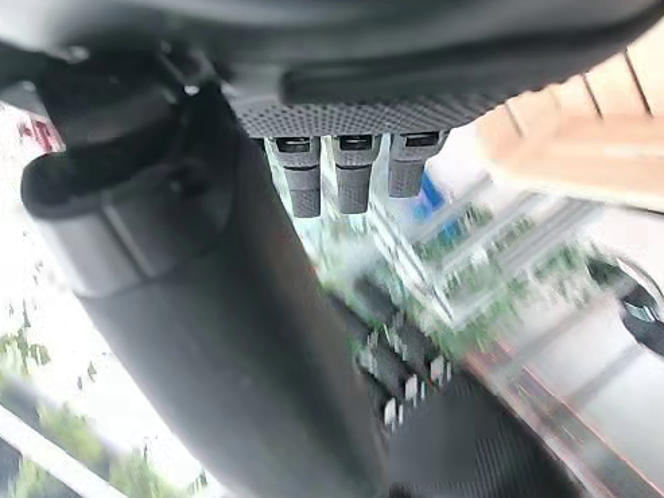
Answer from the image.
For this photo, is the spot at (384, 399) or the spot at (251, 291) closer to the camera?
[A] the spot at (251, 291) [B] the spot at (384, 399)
A
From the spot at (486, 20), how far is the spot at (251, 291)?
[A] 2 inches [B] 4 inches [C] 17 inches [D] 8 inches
A
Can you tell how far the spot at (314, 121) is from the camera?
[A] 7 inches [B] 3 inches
B
